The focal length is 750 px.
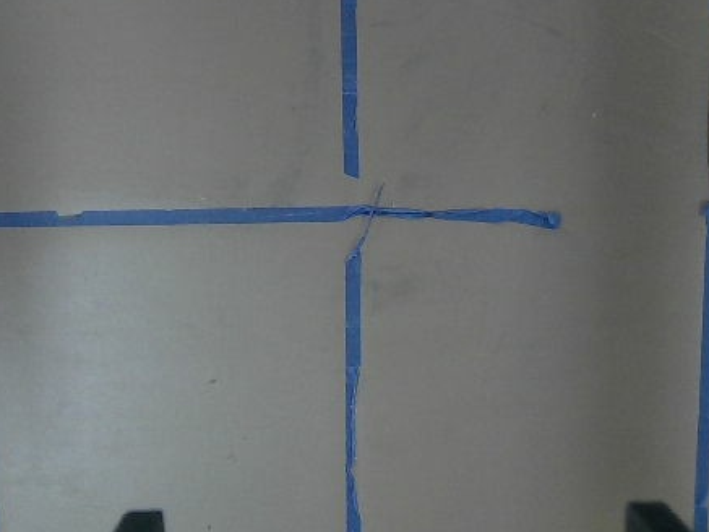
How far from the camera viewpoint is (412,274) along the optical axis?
49.5cm

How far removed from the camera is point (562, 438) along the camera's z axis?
0.513 metres

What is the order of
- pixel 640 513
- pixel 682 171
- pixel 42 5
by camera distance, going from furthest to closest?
pixel 682 171 → pixel 42 5 → pixel 640 513

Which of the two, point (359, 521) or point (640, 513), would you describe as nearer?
point (640, 513)

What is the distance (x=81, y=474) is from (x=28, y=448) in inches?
1.54

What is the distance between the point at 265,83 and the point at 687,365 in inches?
13.22

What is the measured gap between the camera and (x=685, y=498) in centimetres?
52.3

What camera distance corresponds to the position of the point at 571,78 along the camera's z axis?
0.486 metres

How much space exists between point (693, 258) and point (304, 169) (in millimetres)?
263

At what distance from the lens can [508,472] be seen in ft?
1.686

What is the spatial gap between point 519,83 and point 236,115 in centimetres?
18.3

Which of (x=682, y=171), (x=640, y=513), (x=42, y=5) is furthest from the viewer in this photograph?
(x=682, y=171)

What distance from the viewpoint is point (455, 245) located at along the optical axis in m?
0.495

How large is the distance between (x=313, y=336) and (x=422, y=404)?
0.282 ft

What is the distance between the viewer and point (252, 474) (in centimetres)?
50.5

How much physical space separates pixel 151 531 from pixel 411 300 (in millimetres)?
369

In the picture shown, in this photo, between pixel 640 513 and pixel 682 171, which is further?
pixel 682 171

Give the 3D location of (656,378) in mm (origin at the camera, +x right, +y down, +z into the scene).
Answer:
(202, 75, 512)

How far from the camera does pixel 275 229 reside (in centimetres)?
48.7

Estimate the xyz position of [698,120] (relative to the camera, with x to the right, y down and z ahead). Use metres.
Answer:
(0.223, -0.094, 0.494)

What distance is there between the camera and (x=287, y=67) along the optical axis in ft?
1.562

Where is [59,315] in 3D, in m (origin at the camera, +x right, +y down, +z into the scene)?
(-0.192, 0.032, 0.486)
